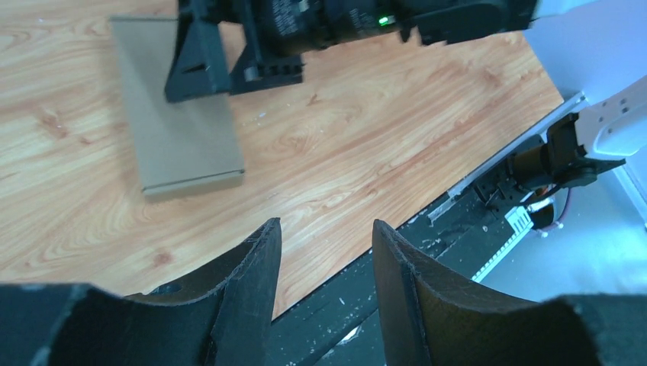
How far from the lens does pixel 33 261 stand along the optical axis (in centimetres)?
29.0

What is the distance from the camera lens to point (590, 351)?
3.1 cm

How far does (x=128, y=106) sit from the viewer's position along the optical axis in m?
0.304

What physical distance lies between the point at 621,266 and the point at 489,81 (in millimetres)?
414

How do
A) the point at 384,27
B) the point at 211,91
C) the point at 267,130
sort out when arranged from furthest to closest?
the point at 267,130
the point at 211,91
the point at 384,27

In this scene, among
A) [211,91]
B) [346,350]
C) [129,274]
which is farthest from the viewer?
[346,350]

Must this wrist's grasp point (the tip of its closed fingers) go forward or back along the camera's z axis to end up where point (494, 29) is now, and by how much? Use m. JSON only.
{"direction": "forward", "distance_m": 0.050}

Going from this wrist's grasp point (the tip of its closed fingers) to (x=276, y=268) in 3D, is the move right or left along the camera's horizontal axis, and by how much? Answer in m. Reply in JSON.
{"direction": "left", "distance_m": 0.020}

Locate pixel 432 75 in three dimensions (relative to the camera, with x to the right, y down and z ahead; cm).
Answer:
(16.7, -18.0, 53.3)

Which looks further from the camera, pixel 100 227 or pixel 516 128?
pixel 516 128

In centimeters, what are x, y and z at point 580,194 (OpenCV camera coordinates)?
(46.1, 1.4, 59.9)

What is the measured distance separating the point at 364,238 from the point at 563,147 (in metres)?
0.291

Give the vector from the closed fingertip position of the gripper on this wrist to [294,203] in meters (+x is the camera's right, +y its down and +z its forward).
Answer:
(-0.041, 0.004, 0.245)

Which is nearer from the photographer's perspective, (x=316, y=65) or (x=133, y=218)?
(x=133, y=218)

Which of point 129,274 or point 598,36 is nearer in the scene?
point 129,274

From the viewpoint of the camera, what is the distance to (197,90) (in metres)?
0.271

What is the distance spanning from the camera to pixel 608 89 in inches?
25.91

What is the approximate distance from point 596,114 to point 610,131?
0.091ft

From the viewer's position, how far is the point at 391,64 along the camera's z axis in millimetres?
506

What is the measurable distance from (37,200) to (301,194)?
0.841 ft

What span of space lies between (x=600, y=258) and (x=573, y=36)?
436 mm

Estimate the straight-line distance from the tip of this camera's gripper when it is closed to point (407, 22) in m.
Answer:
0.157

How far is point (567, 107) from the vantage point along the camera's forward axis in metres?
0.654

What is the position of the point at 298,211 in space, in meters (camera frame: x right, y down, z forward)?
(-0.037, 0.030, 0.394)

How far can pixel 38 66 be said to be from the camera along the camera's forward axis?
0.328 m

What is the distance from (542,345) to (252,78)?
0.854 ft

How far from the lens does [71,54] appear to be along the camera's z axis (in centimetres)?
34.2
